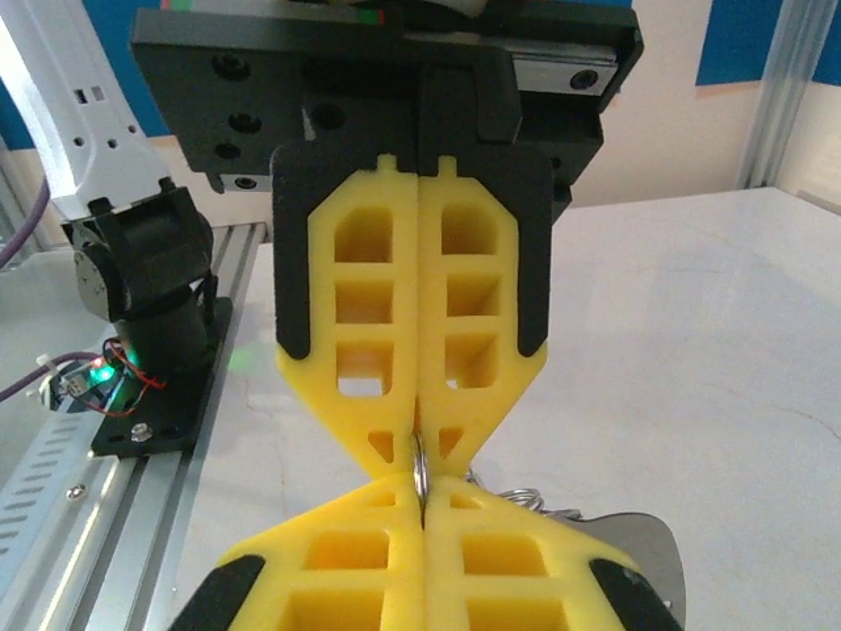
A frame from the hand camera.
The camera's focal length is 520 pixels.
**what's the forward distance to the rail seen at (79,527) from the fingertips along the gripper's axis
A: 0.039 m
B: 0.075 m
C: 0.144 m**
C

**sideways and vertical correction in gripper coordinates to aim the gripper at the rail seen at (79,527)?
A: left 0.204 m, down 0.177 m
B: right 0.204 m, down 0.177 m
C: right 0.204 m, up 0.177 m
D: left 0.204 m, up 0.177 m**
A

